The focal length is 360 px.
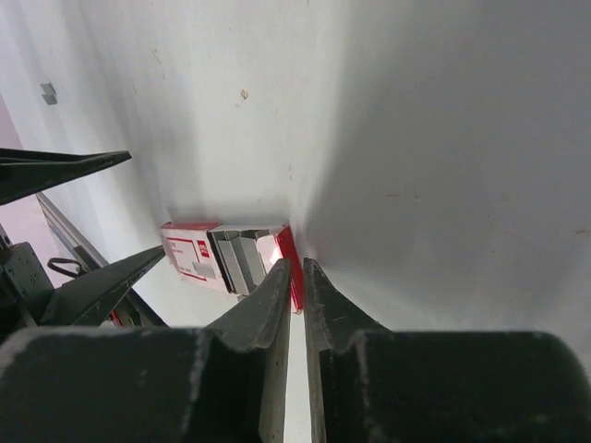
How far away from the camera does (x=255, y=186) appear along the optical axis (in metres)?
0.16

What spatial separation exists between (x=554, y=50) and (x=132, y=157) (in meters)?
0.25

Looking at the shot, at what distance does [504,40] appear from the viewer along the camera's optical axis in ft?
0.25

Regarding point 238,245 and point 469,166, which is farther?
point 238,245

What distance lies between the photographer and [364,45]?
0.10 m

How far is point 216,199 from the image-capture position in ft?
0.63

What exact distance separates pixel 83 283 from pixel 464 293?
237mm

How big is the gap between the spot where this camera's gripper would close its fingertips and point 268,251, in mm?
15

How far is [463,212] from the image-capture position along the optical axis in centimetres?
9.7

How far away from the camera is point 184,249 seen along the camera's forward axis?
22.1 centimetres

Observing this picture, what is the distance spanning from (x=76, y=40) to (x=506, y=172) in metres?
0.29

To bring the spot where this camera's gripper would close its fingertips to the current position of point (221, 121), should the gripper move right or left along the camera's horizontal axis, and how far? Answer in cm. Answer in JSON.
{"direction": "left", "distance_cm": 3.4}

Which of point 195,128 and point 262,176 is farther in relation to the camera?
point 195,128

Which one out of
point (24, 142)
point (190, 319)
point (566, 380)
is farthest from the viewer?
point (24, 142)

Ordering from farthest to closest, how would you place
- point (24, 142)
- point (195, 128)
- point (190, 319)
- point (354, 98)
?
point (24, 142) → point (190, 319) → point (195, 128) → point (354, 98)

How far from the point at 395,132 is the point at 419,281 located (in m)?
0.05

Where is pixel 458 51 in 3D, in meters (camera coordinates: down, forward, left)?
(-0.040, 0.083, -0.037)

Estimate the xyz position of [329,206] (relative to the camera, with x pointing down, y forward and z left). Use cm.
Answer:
(-0.6, 13.3, -1.1)

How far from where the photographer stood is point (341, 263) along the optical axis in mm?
140

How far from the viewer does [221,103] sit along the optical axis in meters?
0.16

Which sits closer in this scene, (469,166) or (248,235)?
(469,166)

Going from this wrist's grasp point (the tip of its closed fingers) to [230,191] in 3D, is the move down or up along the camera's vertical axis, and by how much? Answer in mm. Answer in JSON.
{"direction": "up", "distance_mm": 33}

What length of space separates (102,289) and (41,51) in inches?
9.49

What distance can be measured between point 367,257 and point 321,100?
2.20 inches

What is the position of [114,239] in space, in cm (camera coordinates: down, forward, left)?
(1.7, 38.6, 20.0)

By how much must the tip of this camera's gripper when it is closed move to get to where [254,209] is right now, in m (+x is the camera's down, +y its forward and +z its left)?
(-0.024, 0.019, 0.020)

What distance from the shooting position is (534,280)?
90mm
